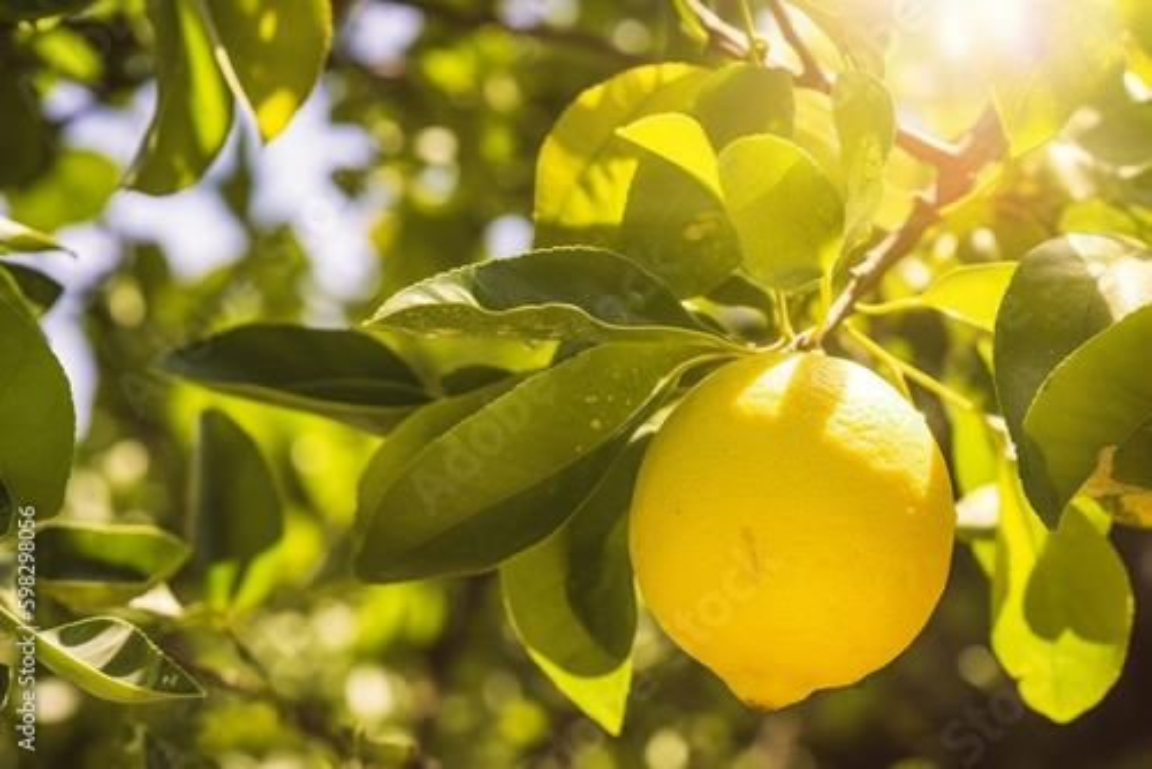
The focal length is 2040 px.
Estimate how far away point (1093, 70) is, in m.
0.470
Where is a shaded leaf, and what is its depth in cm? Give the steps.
Pixel: (514, 463)
Edge pixels: (358, 574), (703, 348)
Size in pixels = sqrt((703 - 358)^2 + (574 - 348)^2) = 412 px
Physical size ≈ 9.6 cm
Distance from the camera = focal length * physical size / size in pixels = 2040 * 9.6 / 412 = 47.5 cm
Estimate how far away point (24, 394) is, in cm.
44.8
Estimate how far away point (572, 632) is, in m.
0.535
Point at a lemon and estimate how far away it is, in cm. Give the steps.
Pixel: (791, 523)
Edge pixels: (772, 707), (809, 358)
Size in pixels = sqrt((809 - 772)^2 + (707 - 358)^2) = 351 px
Physical size ≈ 7.6 cm
Distance from the camera = focal length * physical size / size in pixels = 2040 * 7.6 / 351 = 44.2 cm
